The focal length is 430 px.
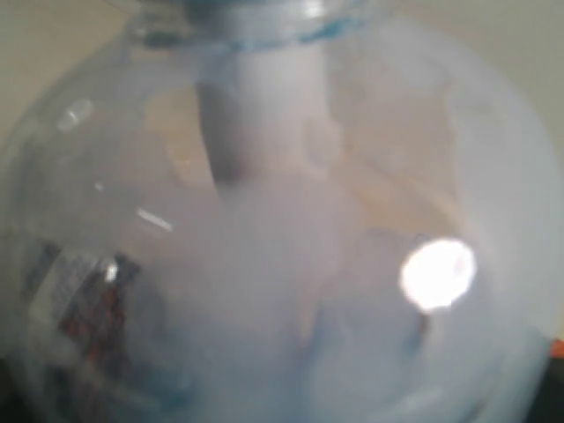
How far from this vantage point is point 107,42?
0.516 meters

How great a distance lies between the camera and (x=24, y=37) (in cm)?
49.0

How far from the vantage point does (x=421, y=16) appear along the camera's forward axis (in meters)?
0.402

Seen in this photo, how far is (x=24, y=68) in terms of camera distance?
0.436 m

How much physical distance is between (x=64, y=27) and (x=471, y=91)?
475mm

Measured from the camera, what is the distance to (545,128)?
378 mm

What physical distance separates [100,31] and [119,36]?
0.065 meters

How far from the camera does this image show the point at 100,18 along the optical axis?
1.959 ft

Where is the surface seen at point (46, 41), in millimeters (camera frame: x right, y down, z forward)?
(-265, -173, 496)

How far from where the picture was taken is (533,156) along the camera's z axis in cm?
38.8

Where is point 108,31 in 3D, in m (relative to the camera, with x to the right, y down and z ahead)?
(-0.222, -0.211, 0.565)

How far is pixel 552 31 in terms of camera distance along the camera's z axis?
1.147ft

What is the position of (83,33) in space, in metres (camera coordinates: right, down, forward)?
(-0.244, -0.200, 0.543)

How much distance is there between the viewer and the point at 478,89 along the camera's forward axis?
1.290 feet

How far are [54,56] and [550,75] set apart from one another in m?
0.482
